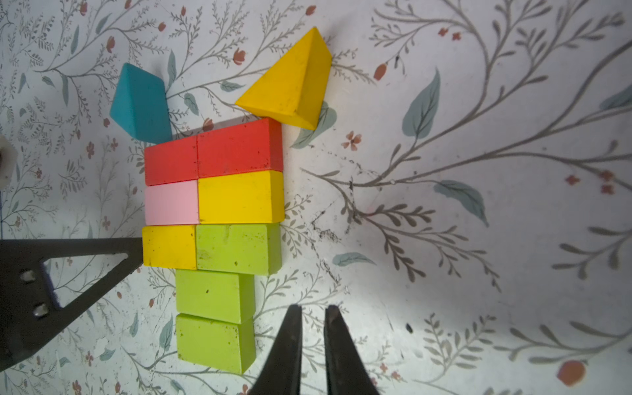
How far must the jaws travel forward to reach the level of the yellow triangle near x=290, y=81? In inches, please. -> 2.4 inches
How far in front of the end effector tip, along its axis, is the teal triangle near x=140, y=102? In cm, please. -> 11.8 centimetres
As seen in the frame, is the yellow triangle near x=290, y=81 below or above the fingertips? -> Above
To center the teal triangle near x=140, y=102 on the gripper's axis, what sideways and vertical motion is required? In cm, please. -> 13.5 centimetres left, then 7.0 centimetres up
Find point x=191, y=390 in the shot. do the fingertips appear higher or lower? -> Higher
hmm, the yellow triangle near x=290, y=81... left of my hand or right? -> Left
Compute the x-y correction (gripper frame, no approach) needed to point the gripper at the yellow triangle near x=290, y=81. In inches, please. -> 0.5 inches left, then 3.4 inches up
